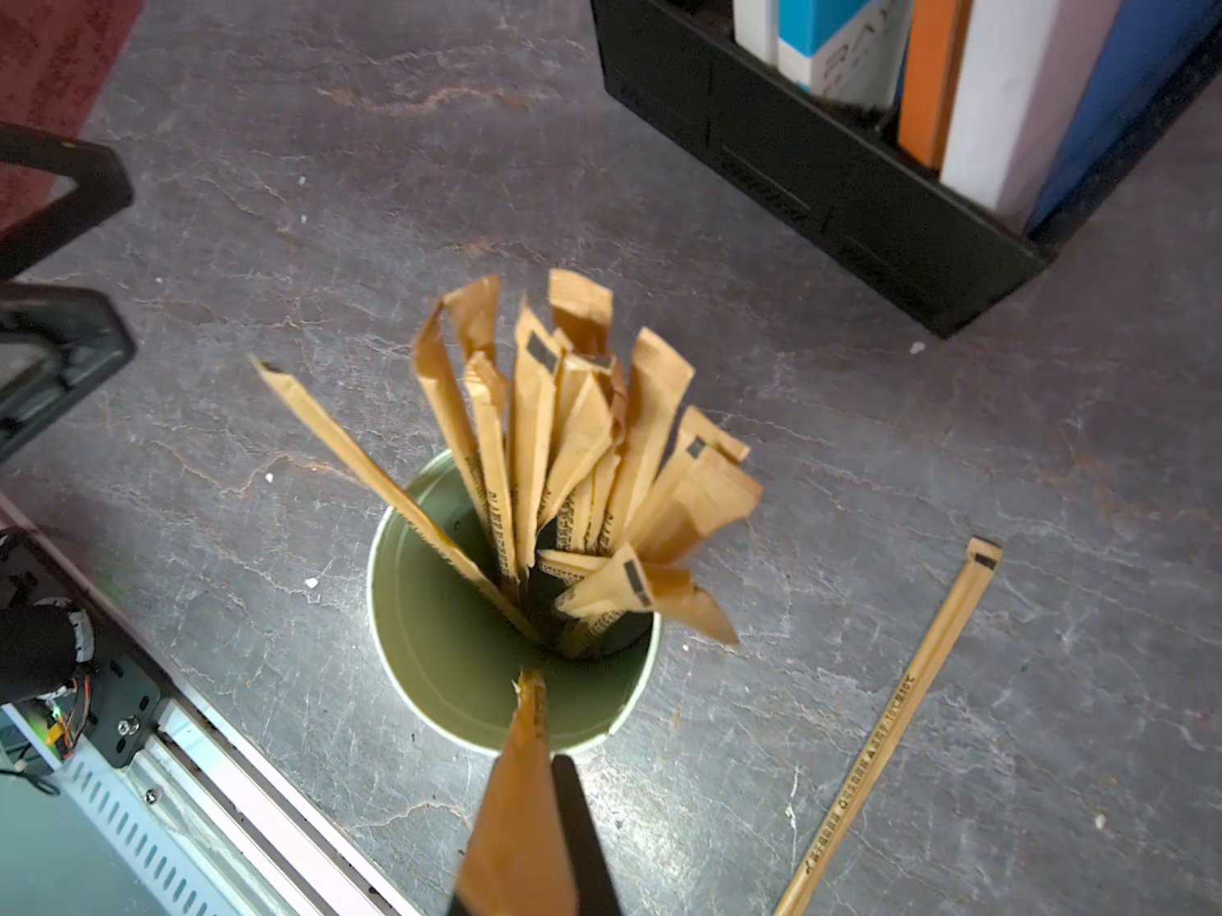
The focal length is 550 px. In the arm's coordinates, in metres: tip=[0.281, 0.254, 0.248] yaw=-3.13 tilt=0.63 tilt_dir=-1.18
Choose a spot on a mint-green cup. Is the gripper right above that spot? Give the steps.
Mint-green cup: at (455, 657)
Where the gripper would land: (648, 621)
Error right in the image ≈ -0.071 m
Error up in the image ≈ -0.004 m
Image right, in the arm's axes = (cos(yaw), sin(yaw)) = (cos(-3.13), sin(-3.13)) = (-1.000, -0.012)
Image up, in the arm's axes = (-sin(yaw), cos(yaw)) = (0.012, -1.000)
Move = error right · image right + error up · image up = -0.071 · (-1.000, -0.012) + (-0.004) · (0.012, -1.000) = (0.071, 0.005) m
Goal = tip + move = (0.281, 0.254) + (0.071, 0.005) = (0.352, 0.259) m
Length of the move = √(0.071² + 0.005²) = 0.071 m
Lined up (within 0.02 m)? 0.071 ≥ 0.02, so no
